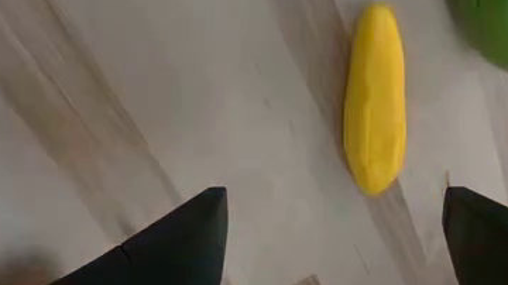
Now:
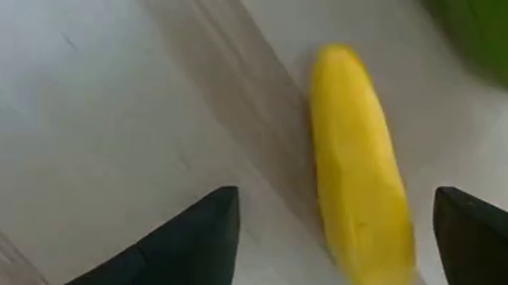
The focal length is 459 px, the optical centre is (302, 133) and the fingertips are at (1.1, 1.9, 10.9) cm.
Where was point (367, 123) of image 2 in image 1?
[393, 67]
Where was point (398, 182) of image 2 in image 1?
[403, 108]
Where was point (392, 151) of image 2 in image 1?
[404, 88]
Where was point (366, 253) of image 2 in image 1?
[374, 151]
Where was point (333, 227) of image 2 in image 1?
[351, 131]
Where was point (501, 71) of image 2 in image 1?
[483, 45]
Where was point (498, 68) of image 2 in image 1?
[482, 43]
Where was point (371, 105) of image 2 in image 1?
[398, 54]
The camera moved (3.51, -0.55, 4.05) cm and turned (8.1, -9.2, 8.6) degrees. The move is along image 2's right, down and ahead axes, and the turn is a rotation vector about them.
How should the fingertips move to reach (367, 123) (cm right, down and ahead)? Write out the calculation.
Same point in image 1: (393, 67)
Lens distortion: small
With the camera's turn undone = (393, 67) rotated by (-8.1, 9.2, -8.6) degrees = (464, 112)
Parallax in x = 464 - 367 = 97 px
Pixels from centre = 464 - 302 = 162 px
Depth = (focal length * move right - pixels from centre * move ahead) / parallax = (459 * 3.51 - 162 * 4.05) / 97 = (1611.09 - 656.1) / 97 = 954.99 / 97 = 9.8 cm
Right of the camera = (x - centre x) * depth / focal length = (367 - 302) * 9.8 / 459 = 1.4 cm
Down from the camera = (y - centre y) * depth / focal length = (123 - 133) * 9.8 / 459 = -0.2 cm
From the fingertips = (right, down, depth) - fingertips = (1.4, -0.2, 9.8) - (1.1, 1.9, 10.9) = (0.3, -2.1, -1.1) cm
Would closing now pinch that exact spot? no
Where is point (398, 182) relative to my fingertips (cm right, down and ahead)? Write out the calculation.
Same point in image 1: (403, 108)
Lens distortion: small
With the camera's turn undone = (403, 108) rotated by (-8.1, 9.2, -8.6) degrees = (483, 152)
Parallax in x = 483 - 398 = 85 px
Pixels from centre = 483 - 302 = 181 px
Depth = (focal length * move right - pixels from centre * move ahead) / parallax = (459 * 3.51 - 181 * 4.05) / 85 = (1611.09 - 733.05) / 85 = 878.04 / 85 = 10.3 cm
Right of the camera = (x - centre x) * depth / focal length = (398 - 302) * 10.3 / 459 = 2.2 cm
Down from the camera = (y - centre y) * depth / focal length = (182 - 133) * 10.3 / 459 = 1.1 cm
From the fingertips = (right, down, depth) - fingertips = (2.2, 1.1, 10.3) - (1.1, 1.9, 10.9) = (1.1, -0.8, -0.6) cm
Would closing now pinch that exact spot? yes
